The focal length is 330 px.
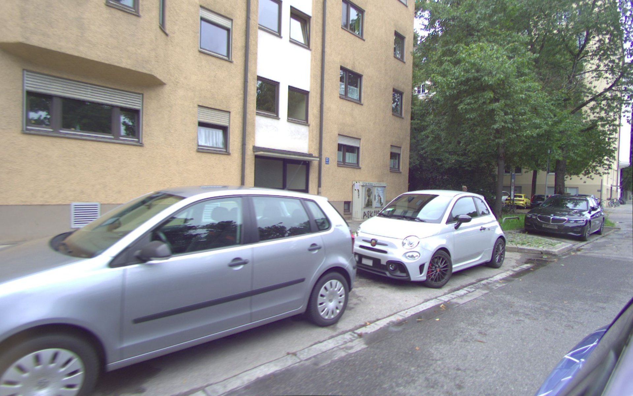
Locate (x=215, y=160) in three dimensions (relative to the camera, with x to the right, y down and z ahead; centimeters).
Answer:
(-291, -97, 987)

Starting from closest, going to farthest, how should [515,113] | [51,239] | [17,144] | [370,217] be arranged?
[51,239]
[370,217]
[17,144]
[515,113]

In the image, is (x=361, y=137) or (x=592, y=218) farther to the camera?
(x=361, y=137)

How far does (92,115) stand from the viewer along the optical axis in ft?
37.9

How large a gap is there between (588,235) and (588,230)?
28cm

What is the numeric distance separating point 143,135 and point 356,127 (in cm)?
873

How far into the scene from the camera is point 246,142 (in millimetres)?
10450

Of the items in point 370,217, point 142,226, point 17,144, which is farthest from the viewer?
point 17,144

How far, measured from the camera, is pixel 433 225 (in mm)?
5157

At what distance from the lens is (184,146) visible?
9.20 metres

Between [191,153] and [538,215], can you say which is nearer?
[191,153]

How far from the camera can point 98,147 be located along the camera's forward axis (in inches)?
306

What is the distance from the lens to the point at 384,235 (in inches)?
207

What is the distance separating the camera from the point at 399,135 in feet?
55.1

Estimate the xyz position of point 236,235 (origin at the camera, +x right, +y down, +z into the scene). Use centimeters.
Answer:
(-103, 54, 441)

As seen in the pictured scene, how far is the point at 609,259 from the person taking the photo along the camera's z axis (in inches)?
300

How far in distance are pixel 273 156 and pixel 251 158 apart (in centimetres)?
95

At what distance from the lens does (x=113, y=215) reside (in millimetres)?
3321

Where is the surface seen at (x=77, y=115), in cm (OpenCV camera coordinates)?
(-806, -261, 1125)

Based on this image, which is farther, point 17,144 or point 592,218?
point 592,218

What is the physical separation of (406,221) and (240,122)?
6816mm

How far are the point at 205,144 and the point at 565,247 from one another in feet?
34.1

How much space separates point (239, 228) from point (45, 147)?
5732 mm
